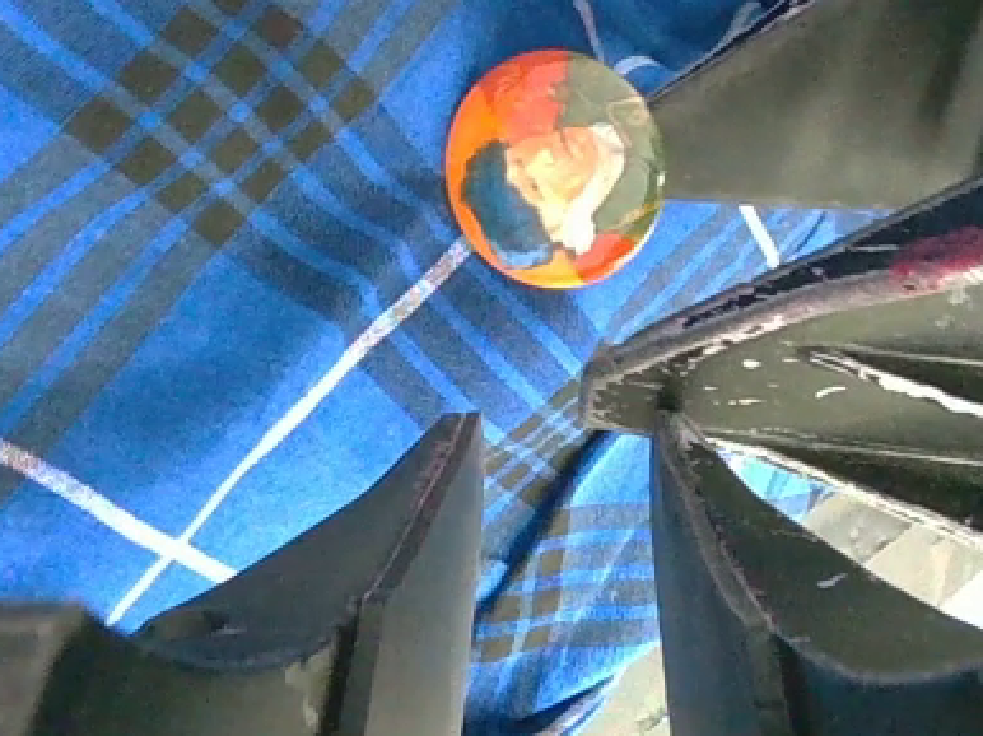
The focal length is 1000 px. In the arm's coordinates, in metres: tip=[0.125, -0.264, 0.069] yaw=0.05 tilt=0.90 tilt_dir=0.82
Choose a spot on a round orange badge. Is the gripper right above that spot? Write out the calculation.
Round orange badge: pixel (556, 141)
Spot straight below the gripper: (387, 354)
Gap right in the image ≈ 0.028 m
Gap up in the image ≈ 0.039 m
Image right, in the arm's axes = (cos(yaw), sin(yaw)) = (cos(0.05), sin(0.05)) = (0.999, 0.050)
Image up, in the arm's axes = (-sin(yaw), cos(yaw)) = (-0.050, 0.999)
Move = gap right × image right + gap up × image up = 0.028 × (0.999, 0.050) + 0.039 × (-0.050, 0.999) = (0.026, 0.040) m
Target = tip + move = (0.125, -0.264) + (0.026, 0.040) = (0.151, -0.224) m
Length of the move = √(0.026² + 0.040²) = 0.048 m
Lined up (within 0.02 m)? 0.048 ≥ 0.02, so no
